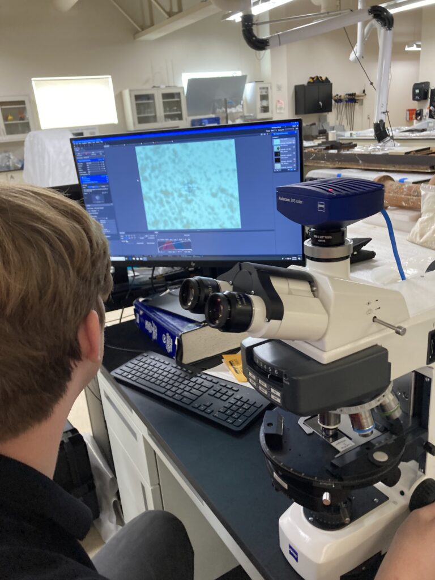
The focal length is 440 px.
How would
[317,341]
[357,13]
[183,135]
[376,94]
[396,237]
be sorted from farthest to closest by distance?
[376,94] > [357,13] > [396,237] > [183,135] > [317,341]

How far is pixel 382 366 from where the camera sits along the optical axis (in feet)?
1.77

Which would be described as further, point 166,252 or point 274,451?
point 166,252

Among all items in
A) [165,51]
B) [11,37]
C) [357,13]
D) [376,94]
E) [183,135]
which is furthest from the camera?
[165,51]

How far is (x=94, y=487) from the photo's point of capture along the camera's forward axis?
5.26 feet

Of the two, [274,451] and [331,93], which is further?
[331,93]

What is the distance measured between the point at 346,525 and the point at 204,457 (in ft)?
0.93

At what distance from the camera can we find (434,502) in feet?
1.98

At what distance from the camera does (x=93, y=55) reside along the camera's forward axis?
593cm

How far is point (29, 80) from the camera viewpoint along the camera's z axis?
5.53 m

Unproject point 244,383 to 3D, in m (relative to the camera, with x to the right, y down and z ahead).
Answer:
(0.06, 0.21, 0.98)

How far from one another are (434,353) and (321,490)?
0.78 feet

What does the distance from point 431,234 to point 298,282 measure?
1.14 m

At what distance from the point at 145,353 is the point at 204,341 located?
17 centimetres

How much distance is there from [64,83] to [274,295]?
6479 millimetres

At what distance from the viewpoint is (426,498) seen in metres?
0.61

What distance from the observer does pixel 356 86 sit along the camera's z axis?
7328 millimetres

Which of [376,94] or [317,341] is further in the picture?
[376,94]

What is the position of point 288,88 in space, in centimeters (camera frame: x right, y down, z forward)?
(100, -285, 627)

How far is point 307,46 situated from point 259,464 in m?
6.95

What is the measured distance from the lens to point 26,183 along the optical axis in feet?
1.83

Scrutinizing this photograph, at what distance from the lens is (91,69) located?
5949 millimetres

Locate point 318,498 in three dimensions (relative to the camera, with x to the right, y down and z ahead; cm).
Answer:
(13, 26, 55)
